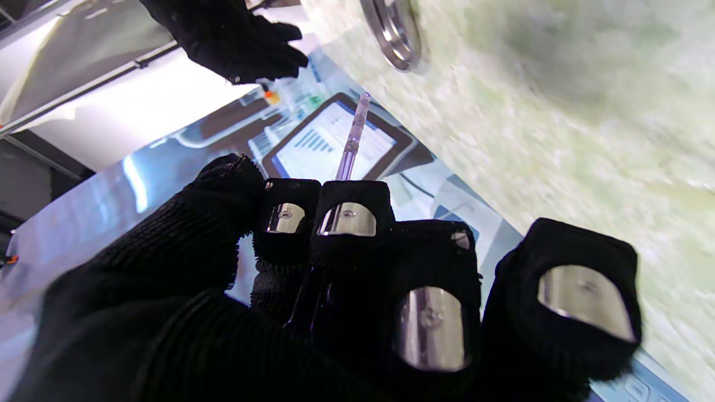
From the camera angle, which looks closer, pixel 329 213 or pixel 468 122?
pixel 329 213

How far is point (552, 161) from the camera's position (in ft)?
1.095

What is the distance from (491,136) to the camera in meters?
0.408

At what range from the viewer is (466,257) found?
2.69 inches

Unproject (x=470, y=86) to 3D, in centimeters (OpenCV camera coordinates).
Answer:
(14.7, -14.4, 38.6)

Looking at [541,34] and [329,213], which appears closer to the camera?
[329,213]

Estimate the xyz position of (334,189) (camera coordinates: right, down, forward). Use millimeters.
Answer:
(-5, -3, 86)

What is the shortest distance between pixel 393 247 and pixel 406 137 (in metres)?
0.749

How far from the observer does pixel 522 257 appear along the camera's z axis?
2.66 inches

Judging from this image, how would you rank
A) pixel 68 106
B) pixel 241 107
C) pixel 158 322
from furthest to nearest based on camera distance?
pixel 68 106 → pixel 241 107 → pixel 158 322

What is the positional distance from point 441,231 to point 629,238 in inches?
13.33

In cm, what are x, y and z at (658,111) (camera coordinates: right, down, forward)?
(21.1, -6.1, 20.7)

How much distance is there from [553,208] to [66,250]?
3.932 ft

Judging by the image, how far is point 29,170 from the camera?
253.8cm

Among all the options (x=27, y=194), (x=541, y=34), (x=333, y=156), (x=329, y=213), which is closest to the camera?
(x=329, y=213)

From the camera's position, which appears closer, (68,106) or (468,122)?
(468,122)

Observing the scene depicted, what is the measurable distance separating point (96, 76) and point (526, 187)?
5.083 ft

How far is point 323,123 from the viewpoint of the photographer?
0.923 meters

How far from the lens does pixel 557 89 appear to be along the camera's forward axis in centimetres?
27.2

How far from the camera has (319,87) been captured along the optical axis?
1.032m

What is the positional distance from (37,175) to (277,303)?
12.101ft

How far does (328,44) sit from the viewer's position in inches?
34.41

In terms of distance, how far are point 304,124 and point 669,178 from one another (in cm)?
84.6
